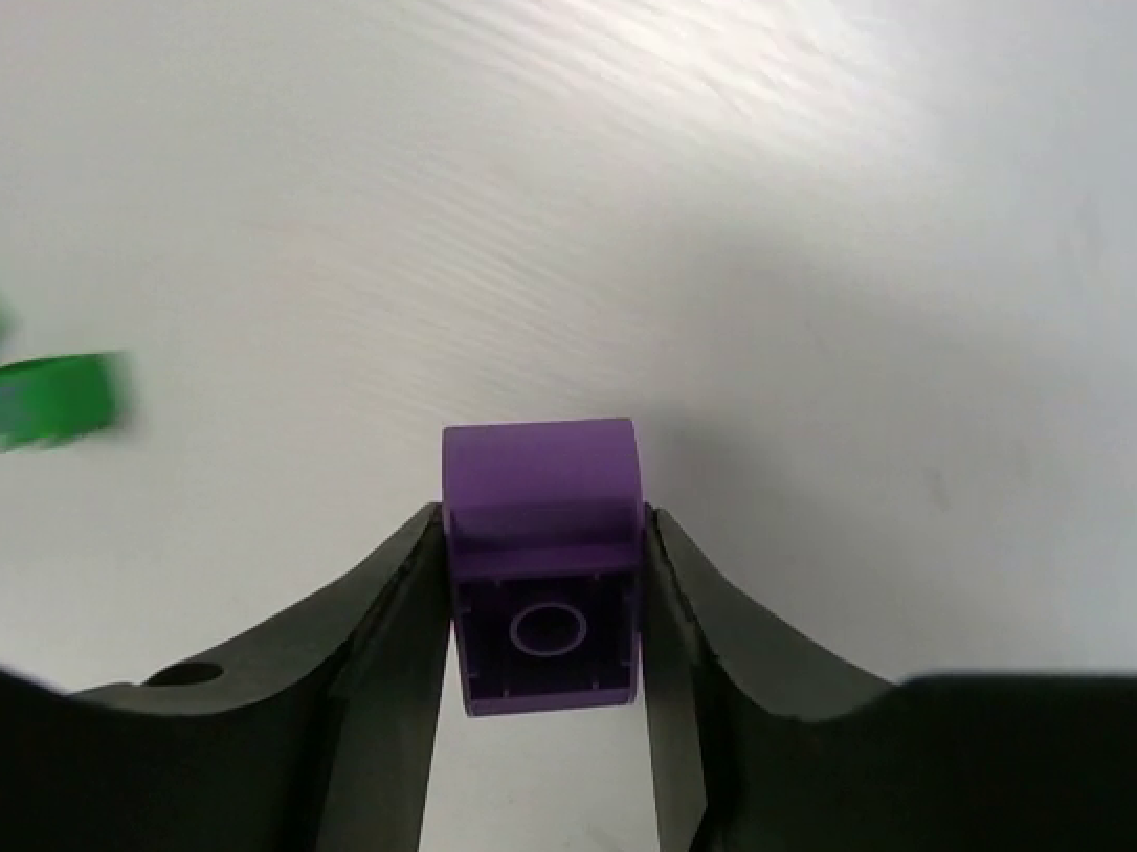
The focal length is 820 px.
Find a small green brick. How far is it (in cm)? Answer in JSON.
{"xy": [51, 400], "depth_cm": 24.5}
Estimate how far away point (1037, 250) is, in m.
0.21
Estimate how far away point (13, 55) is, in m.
0.25
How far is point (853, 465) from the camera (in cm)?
22.9
